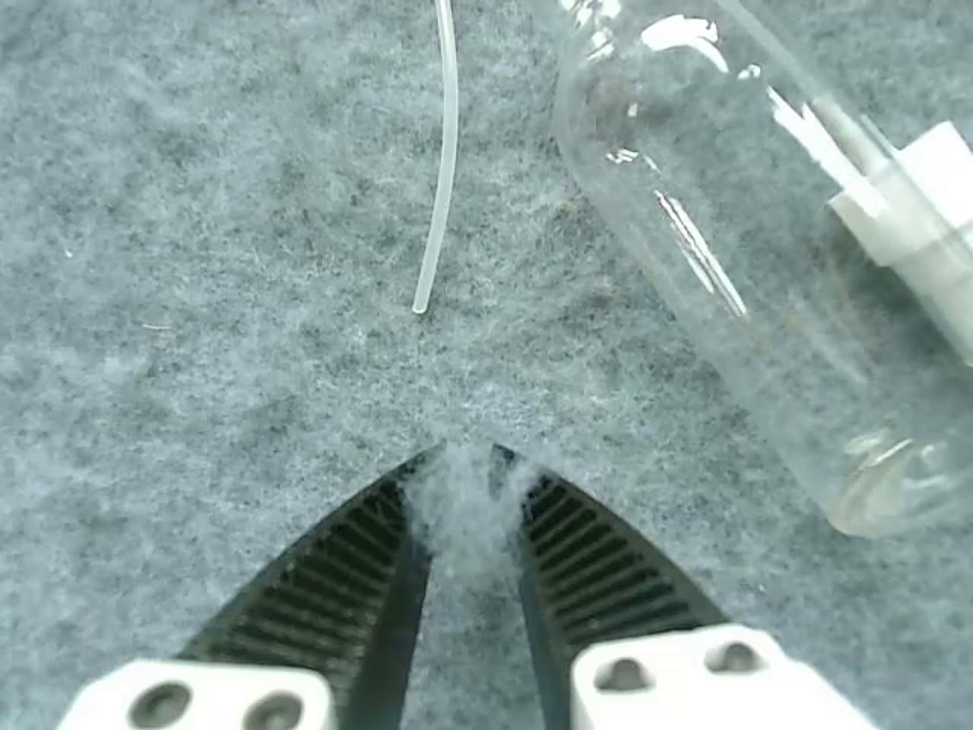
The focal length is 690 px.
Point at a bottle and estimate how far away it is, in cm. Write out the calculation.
Location: (806, 247)
Opposite edges: (673, 310), (893, 148)
Apparent size = √((893 − 673)² + (310 − 148)²) = 273 px
Physical size ≈ 5.6 cm
Distance from the camera = focal length × physical size / apparent size = 690 × 5.6 / 273 = 14.2 cm
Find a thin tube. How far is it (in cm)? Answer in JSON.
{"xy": [450, 60], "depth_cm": 14.7}
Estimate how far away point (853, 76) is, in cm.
14.1
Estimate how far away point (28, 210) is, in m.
0.151
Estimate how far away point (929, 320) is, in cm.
13.4
